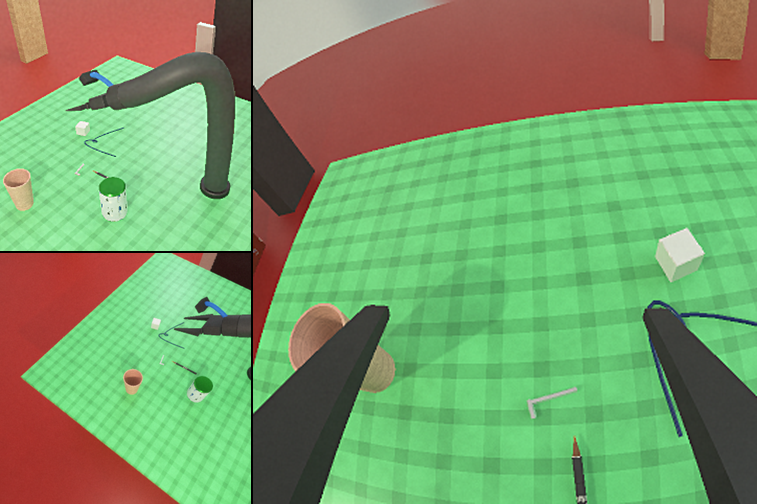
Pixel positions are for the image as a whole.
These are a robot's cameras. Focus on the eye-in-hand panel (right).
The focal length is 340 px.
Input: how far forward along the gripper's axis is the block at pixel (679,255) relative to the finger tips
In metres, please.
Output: 0.21 m
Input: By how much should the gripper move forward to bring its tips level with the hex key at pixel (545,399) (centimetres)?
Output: 13 cm
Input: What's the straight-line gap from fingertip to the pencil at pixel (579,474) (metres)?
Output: 0.25 m
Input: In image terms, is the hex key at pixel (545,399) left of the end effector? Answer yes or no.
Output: no
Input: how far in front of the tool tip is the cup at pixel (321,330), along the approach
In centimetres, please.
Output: 16 cm
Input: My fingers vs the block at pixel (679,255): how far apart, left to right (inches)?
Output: 6 in right
